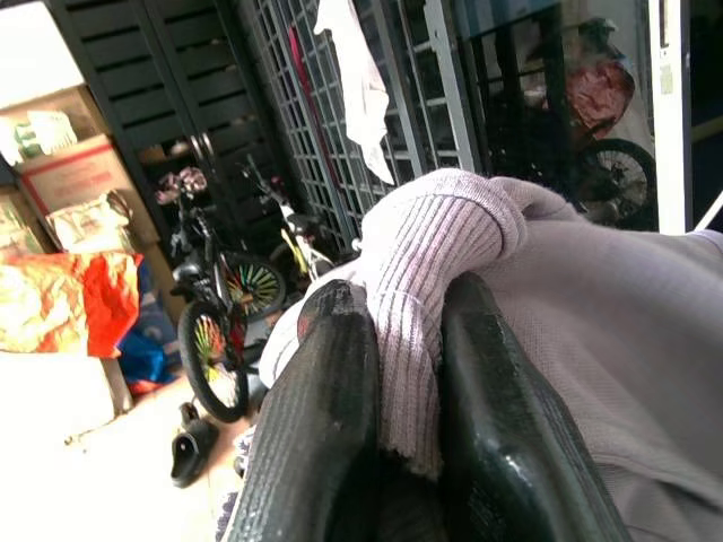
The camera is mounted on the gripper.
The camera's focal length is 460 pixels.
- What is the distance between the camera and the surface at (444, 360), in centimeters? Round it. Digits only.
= 7
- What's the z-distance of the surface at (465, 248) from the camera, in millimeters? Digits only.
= 78
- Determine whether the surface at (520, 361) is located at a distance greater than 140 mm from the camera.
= no
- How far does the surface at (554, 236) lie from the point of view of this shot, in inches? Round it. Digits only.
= 4
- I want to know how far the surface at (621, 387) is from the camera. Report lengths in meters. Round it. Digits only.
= 0.10
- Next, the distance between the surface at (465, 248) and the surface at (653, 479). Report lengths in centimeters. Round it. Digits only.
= 6
